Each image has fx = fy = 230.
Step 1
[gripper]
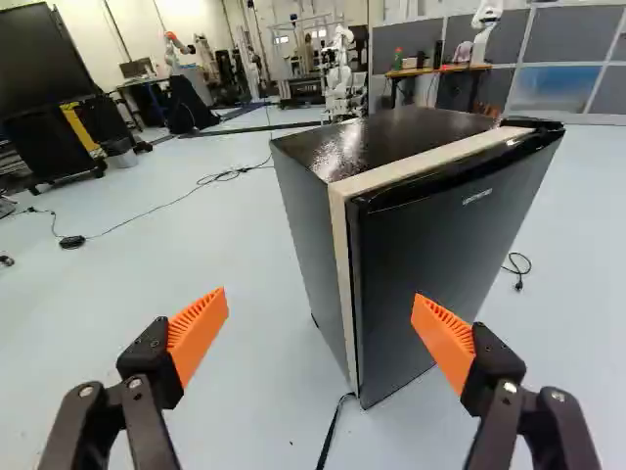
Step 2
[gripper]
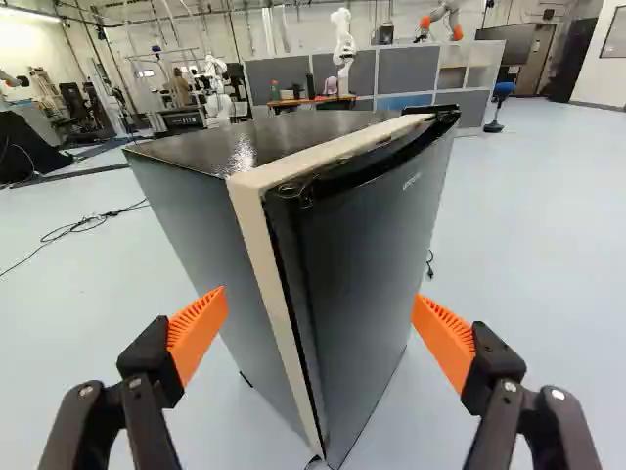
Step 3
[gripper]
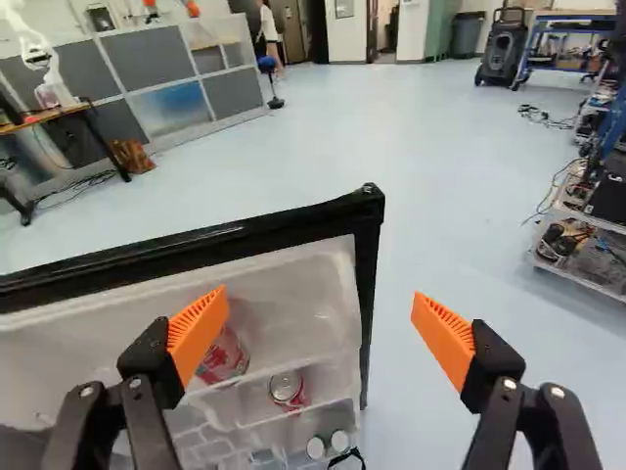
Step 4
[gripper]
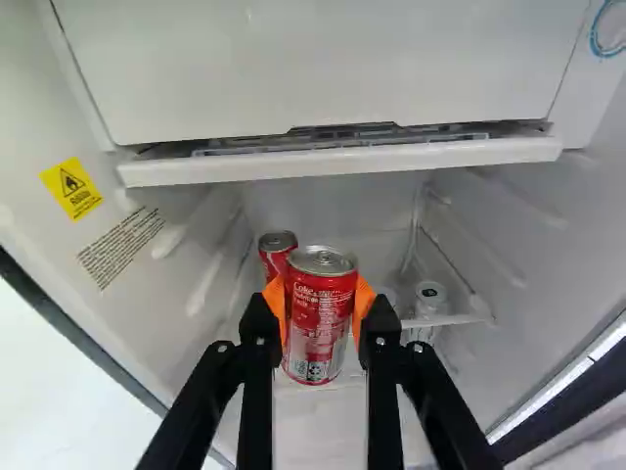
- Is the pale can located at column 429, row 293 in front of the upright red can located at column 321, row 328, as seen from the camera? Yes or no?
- no
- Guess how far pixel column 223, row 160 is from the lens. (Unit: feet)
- 0.6 feet
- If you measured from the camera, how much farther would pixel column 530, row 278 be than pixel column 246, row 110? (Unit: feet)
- 0.4 feet
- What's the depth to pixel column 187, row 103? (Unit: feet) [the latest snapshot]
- 0.5 feet
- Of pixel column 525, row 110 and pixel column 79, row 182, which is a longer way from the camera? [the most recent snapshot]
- pixel column 525, row 110
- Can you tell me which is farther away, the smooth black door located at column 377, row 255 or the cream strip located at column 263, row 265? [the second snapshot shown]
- the smooth black door
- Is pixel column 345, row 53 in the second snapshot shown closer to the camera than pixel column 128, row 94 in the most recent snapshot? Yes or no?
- no
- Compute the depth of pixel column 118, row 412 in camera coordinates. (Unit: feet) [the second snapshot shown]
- 0.3 feet
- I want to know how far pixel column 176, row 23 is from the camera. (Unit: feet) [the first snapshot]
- 16.3 feet
